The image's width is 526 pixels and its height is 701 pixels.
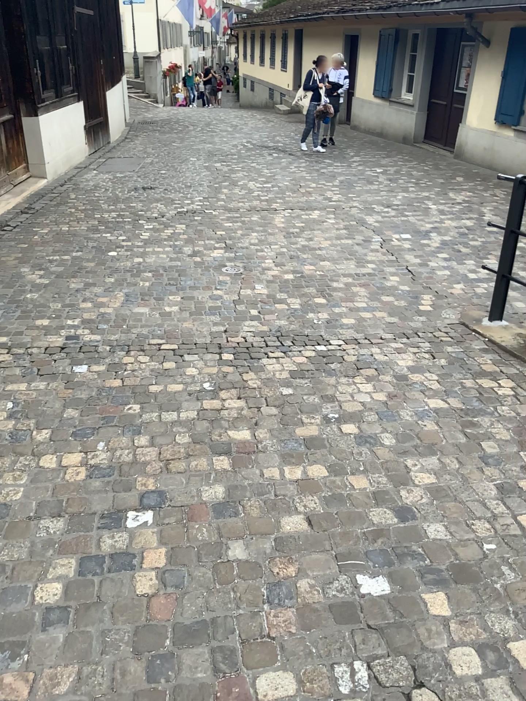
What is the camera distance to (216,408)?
9.43ft

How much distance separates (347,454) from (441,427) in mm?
532

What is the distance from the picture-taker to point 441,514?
2164 millimetres

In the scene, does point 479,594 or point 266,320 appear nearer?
point 479,594

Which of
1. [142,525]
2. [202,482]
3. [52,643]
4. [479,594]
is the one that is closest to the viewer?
[52,643]

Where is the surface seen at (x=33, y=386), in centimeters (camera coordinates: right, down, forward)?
(-119, 22, 303)

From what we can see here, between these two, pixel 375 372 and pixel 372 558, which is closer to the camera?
pixel 372 558

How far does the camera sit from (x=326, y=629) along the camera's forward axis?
5.54ft

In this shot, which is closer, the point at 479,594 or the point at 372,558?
the point at 479,594

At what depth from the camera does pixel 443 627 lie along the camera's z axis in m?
1.70

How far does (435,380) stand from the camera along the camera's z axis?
3205mm

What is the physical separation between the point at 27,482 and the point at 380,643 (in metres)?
1.46

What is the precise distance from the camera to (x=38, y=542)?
200 centimetres

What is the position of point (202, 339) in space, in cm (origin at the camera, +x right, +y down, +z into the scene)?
(-37, -2, 363)

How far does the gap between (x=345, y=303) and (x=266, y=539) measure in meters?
2.50

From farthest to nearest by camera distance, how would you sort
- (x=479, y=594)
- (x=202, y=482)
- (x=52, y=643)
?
(x=202, y=482)
(x=479, y=594)
(x=52, y=643)

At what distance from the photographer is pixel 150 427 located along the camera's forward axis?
2.70 m

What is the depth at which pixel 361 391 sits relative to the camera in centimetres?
306

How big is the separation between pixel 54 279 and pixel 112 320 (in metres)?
1.00

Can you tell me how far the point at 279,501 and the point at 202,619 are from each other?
23.8 inches

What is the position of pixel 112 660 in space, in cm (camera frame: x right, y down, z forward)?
(-41, 87, 159)

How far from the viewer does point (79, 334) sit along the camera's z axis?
3.65 metres

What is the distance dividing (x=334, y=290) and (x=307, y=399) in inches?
67.2
